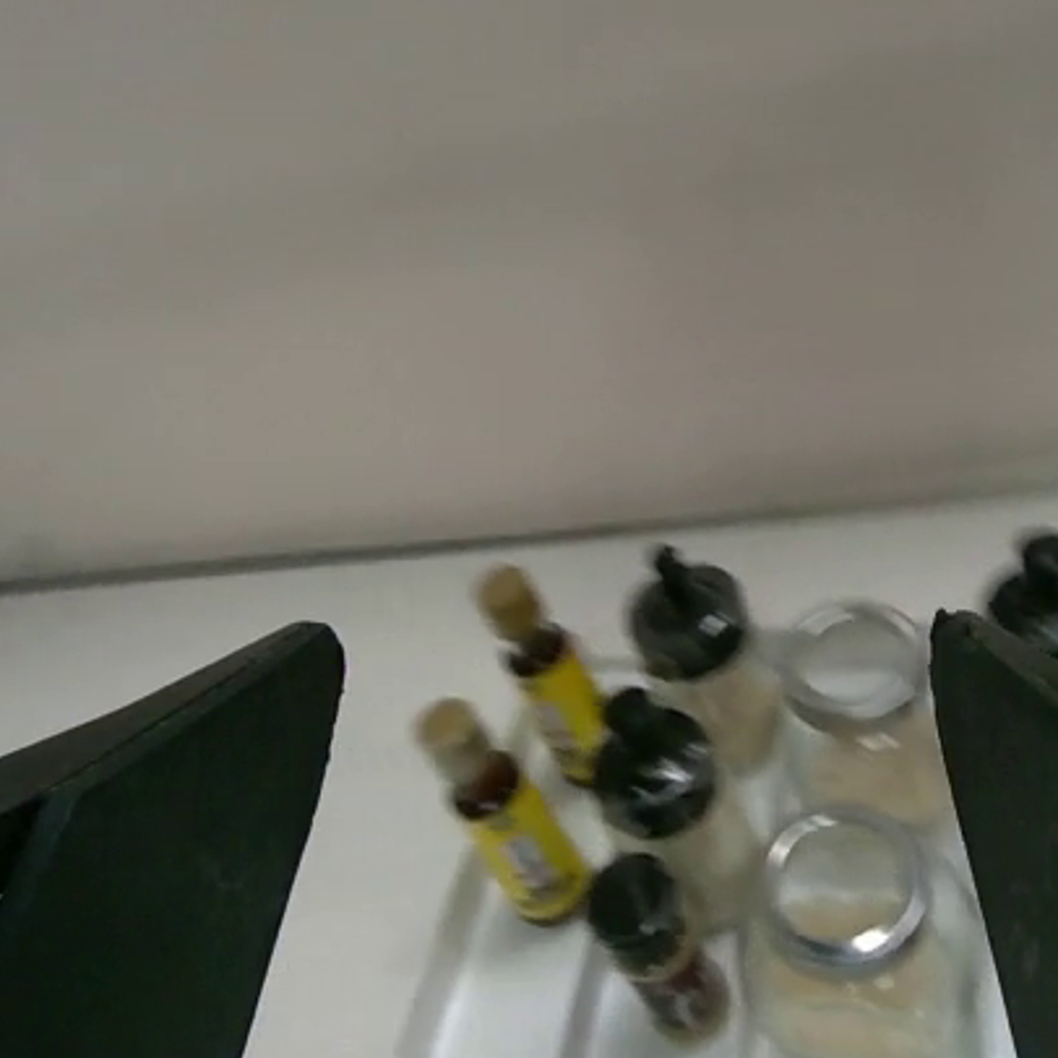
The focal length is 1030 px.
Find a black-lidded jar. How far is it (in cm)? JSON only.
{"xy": [639, 915], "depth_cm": 40.2}
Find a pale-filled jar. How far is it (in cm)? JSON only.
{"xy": [863, 746], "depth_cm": 45.9}
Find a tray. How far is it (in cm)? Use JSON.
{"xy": [522, 1030], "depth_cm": 48.6}
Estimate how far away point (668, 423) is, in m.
0.709
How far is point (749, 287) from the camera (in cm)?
63.0
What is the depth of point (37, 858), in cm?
7.9
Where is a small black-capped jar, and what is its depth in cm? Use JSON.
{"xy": [1048, 603], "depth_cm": 45.3}
